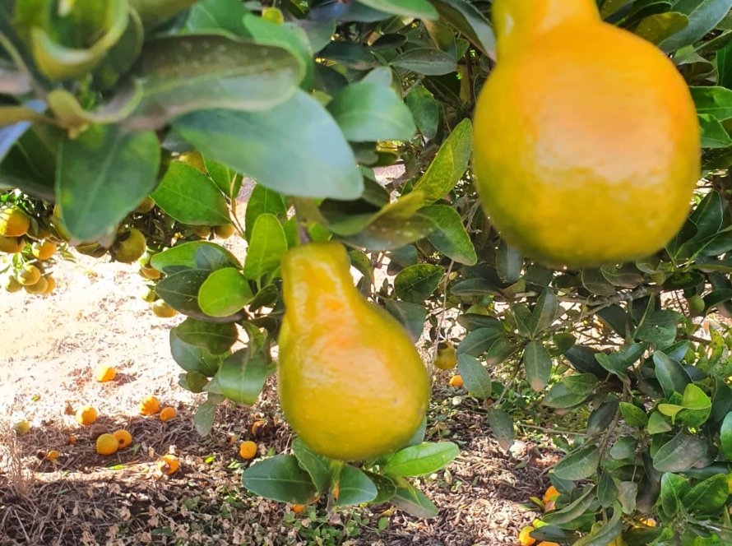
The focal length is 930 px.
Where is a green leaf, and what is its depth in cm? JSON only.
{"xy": [279, 147], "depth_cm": 34.7}
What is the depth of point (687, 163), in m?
0.372
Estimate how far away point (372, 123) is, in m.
0.382
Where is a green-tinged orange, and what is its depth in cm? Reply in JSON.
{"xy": [344, 361], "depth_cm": 42.1}
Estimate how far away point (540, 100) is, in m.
0.369
